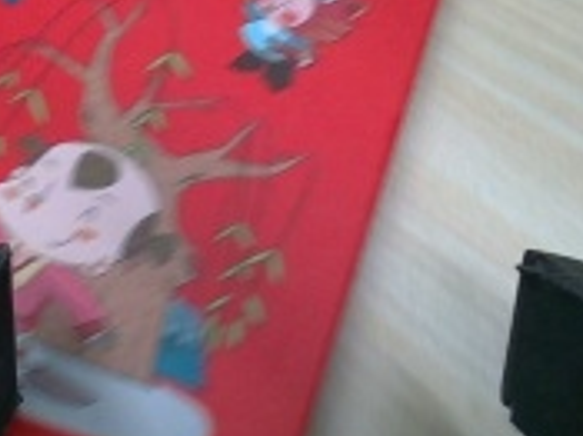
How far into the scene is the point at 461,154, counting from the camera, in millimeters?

Roughly 141 mm.

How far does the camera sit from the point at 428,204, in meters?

Roughly 0.135 m.

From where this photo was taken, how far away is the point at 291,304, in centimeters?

Roughly 10.2 cm.

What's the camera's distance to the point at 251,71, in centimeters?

Roughly 12.9 cm.

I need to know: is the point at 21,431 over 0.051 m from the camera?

Yes.

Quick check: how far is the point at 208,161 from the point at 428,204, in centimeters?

Roughly 4.3 cm.

